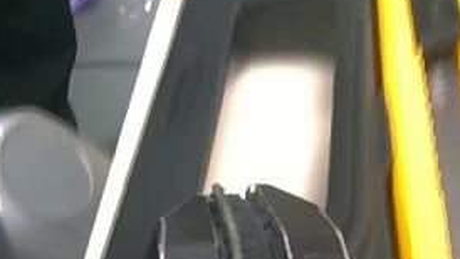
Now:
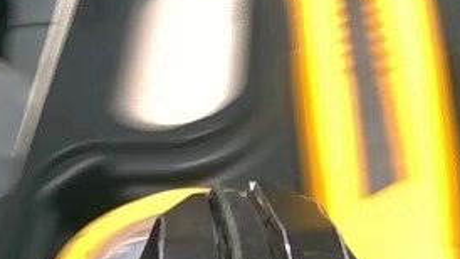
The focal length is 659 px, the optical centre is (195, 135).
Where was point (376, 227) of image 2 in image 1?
out of view
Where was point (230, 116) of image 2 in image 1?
hidden
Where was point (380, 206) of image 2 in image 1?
out of view
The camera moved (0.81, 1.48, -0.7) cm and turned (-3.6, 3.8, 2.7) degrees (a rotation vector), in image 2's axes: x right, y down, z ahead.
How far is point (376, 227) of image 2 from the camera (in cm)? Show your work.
Match in image 1: out of view, so can't triangulate
Estimated depth ≈ 11.8 cm
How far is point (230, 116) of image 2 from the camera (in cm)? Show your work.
Match in image 1: hidden, so can't triangulate
Estimated depth ≈ 14.2 cm
